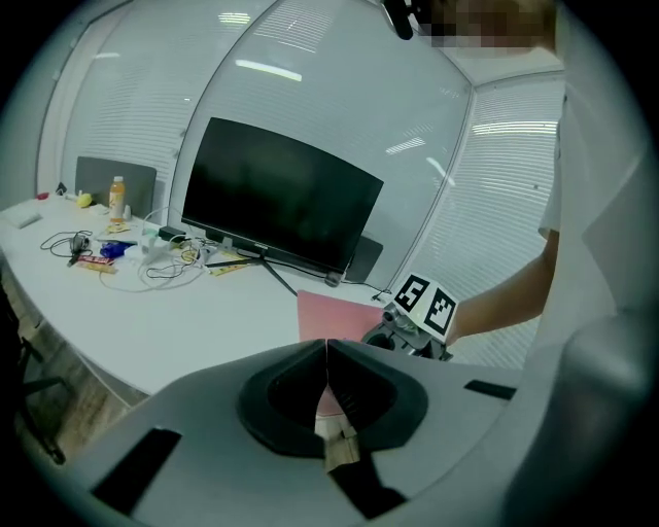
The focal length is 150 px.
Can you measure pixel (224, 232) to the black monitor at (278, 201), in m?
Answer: About 0.203m
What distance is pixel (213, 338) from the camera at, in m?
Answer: About 0.255m
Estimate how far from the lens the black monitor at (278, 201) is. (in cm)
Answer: About 44.7cm
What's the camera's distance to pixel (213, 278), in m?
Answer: About 0.408m
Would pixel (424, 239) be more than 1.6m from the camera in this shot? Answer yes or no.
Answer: No
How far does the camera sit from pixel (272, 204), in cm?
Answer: About 44.7cm
